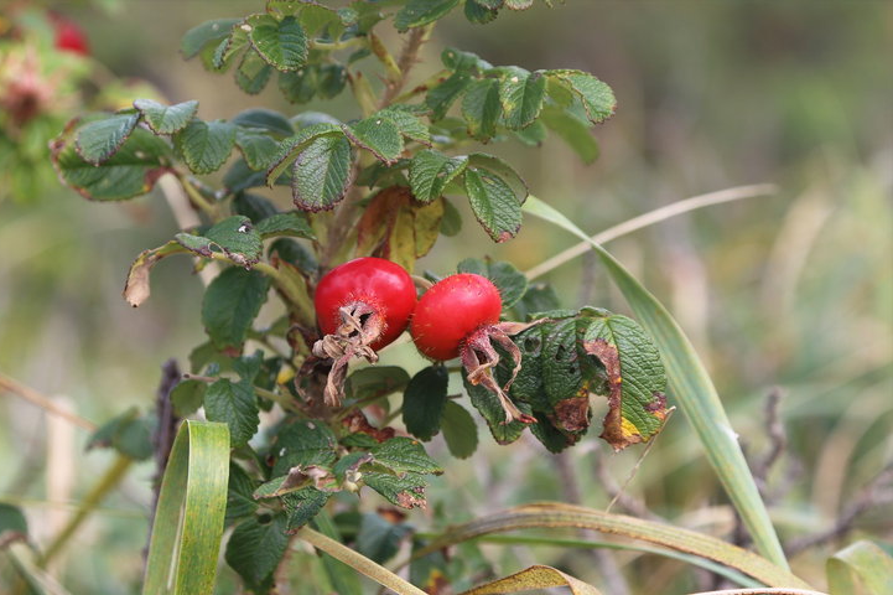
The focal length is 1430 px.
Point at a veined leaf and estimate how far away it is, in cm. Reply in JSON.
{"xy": [628, 379], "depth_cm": 31.6}
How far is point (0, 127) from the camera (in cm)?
54.3
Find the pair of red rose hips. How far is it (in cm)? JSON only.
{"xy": [430, 317], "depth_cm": 32.2}
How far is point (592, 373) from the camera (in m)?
0.32
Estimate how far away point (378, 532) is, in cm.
39.2
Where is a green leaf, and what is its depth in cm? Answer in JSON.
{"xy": [689, 391], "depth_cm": 37.4}
